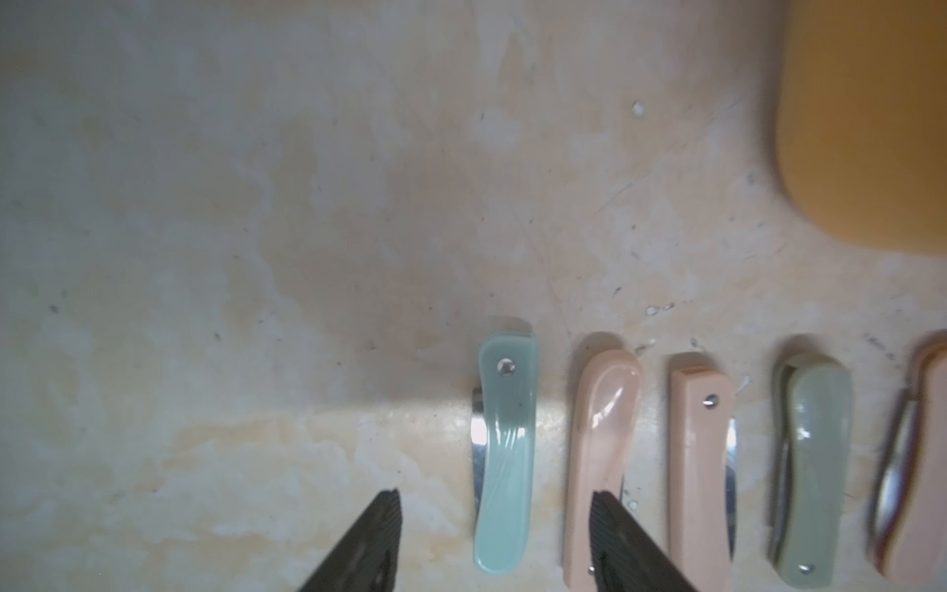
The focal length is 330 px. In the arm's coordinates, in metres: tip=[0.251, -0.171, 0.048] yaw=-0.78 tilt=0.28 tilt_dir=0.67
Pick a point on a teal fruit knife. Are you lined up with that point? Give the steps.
Teal fruit knife: at (505, 462)
Spot straight below the gripper: (476, 425)
Offset right in the image: about 0.011 m
Offset up in the image: about -0.014 m
Image right, in the arm's axes = (cos(yaw), sin(yaw)) = (cos(-0.78), sin(-0.78)) = (0.711, -0.703)
Image up, in the arm's axes = (-sin(yaw), cos(yaw)) = (0.703, 0.711)
Move = offset right * image right + offset up * image up = 0.011 * (0.711, -0.703) + (-0.014) * (0.703, 0.711) = (-0.002, -0.018) m
New position = tip + move = (0.251, -0.171) + (-0.002, -0.018) = (0.249, -0.189) m
Distance to move = sqrt((-0.002)^2 + (-0.018)^2) = 0.018 m
Lined up (within 0.02 m)? 0.018 < 0.02, so yes
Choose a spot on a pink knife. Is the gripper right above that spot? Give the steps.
Pink knife: at (599, 434)
Spot straight below the gripper: (476, 425)
Offset right in the image: about 0.045 m
Offset up in the image: about 0.000 m
Image right, in the arm's axes = (cos(yaw), sin(yaw)) = (cos(-0.78), sin(-0.78)) = (0.711, -0.703)
Image up, in the arm's axes = (-sin(yaw), cos(yaw)) = (0.703, 0.711)
Move = offset right * image right + offset up * image up = 0.045 * (0.711, -0.703) + 0.000 * (0.703, 0.711) = (0.032, -0.032) m
New position = tip + move = (0.251, -0.171) + (0.032, -0.032) = (0.283, -0.203) m
Distance to move = sqrt(0.032^2 + (-0.032)^2) = 0.045 m
Lined up (within 0.02 m)? 0.045 >= 0.02, so no
